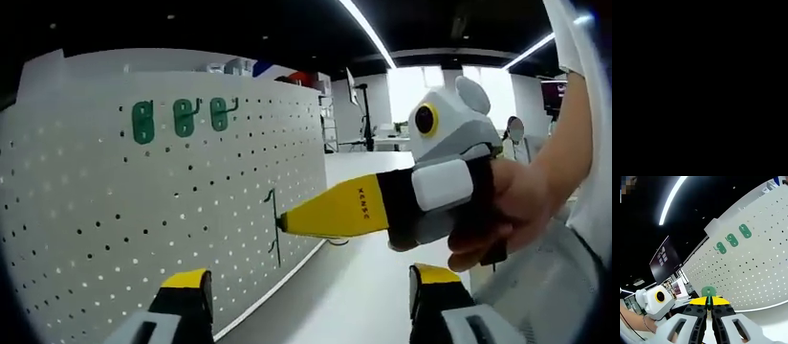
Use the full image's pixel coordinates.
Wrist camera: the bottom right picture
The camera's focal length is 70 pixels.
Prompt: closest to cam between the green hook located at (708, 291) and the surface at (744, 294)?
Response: The green hook located at (708, 291), it seems.

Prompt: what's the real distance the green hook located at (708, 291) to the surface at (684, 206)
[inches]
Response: 97.5 inches

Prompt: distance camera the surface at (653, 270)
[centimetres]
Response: I'd say 85.5 centimetres.

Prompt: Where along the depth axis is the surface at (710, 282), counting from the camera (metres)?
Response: The surface at (710, 282) sits about 0.349 metres away.

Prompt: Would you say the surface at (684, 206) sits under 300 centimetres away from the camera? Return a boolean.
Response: true

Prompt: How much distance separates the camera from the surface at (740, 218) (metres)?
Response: Depth: 0.178 metres.

